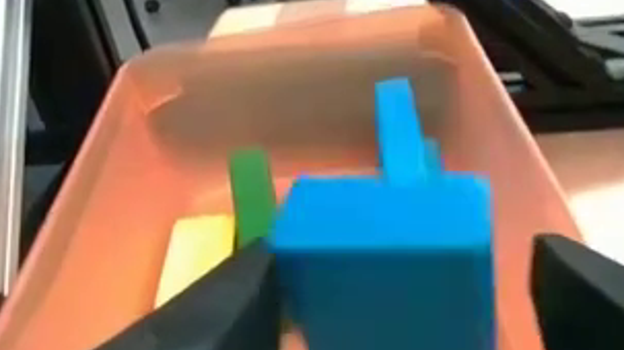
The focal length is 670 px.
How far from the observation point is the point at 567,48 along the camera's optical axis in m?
0.26

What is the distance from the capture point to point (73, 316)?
0.581 feet

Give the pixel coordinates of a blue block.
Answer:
(390, 305)

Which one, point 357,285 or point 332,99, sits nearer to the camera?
point 357,285

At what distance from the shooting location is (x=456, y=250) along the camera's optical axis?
0.300 ft

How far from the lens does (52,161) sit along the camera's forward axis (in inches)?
12.68

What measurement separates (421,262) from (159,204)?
174 mm

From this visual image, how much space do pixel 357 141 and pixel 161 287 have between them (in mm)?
98

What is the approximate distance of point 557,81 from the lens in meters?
0.27

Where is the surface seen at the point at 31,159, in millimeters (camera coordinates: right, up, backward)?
(-132, 7, -320)

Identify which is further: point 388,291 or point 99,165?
point 99,165

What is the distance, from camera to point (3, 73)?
0.27 m

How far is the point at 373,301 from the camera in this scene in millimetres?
99

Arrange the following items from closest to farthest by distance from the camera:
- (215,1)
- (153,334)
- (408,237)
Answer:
(153,334) < (408,237) < (215,1)

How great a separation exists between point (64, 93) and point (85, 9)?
40 mm

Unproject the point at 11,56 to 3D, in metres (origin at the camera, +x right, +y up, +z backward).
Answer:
(-0.120, 0.048, -0.270)

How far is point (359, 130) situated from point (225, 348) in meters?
0.20

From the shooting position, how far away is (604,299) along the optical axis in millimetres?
80
